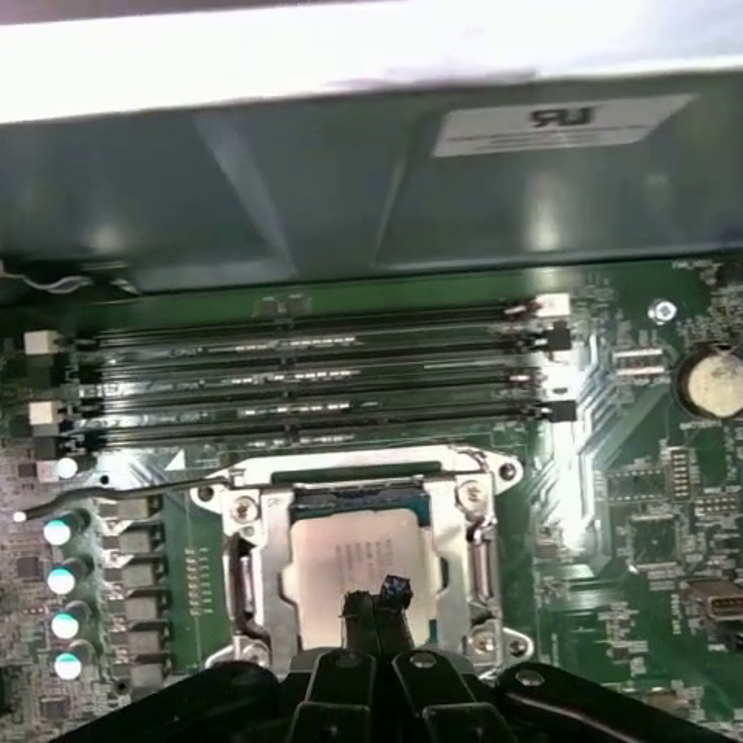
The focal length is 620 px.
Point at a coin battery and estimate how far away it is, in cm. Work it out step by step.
Pixel: (712, 378)
Opposite edges: (687, 356), (741, 411)
Apparent size = sqrt((741 - 687)^2 + (411 - 356)^2) = 77 px
Physical size ≈ 2.3 cm
Depth = focal length * physical size / apparent size = 620 * 2.3 / 77 = 18.5 cm
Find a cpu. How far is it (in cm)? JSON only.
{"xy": [336, 561], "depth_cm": 18.6}
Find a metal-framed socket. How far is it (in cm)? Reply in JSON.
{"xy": [246, 576], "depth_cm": 19.0}
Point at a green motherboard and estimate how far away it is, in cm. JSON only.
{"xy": [647, 496], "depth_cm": 19.5}
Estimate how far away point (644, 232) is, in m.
0.16
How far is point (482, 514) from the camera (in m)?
0.19
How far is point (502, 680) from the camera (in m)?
0.11
